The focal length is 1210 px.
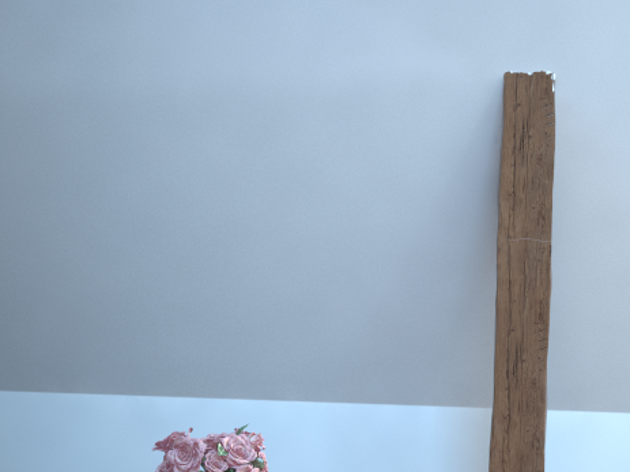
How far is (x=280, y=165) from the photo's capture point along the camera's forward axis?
3673 mm

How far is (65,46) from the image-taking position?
3593mm

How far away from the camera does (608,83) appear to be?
132 inches

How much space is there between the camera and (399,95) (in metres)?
3.49

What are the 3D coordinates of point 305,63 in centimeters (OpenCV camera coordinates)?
(-2, -49, 349)

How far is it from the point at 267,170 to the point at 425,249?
540 mm

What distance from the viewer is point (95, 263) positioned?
397 cm

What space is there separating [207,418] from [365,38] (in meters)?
1.48

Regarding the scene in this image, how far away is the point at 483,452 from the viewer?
399cm

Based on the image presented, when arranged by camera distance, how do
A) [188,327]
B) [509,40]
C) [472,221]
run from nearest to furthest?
[509,40] → [472,221] → [188,327]

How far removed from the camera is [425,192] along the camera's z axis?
3.64 meters

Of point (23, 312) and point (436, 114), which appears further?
point (23, 312)

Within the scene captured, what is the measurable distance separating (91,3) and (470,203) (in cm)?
122

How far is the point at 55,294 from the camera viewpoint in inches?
160

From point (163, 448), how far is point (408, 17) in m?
1.54

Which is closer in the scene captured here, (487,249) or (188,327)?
(487,249)

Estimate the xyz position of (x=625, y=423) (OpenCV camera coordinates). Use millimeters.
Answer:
(1033, 626, 3923)

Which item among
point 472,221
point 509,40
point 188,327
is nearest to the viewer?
point 509,40

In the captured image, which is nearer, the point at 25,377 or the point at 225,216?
the point at 225,216

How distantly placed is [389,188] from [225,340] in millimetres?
815

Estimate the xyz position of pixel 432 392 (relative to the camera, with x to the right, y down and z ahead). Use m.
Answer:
(0.39, 0.52, 4.02)

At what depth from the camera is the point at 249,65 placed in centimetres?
352

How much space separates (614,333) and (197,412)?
1.44 meters
